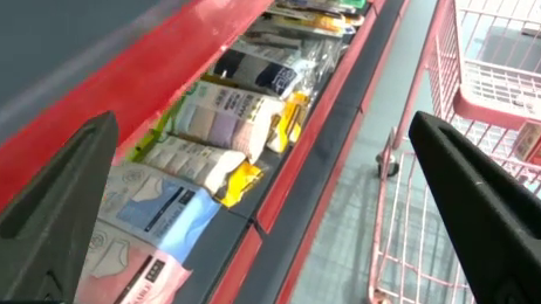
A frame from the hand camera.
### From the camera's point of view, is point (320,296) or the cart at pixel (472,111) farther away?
point (320,296)

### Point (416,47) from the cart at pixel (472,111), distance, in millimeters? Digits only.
1624

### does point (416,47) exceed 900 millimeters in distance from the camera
Yes.

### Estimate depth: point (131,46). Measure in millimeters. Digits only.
199

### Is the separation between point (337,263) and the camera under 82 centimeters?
No.

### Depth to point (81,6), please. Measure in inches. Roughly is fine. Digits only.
9

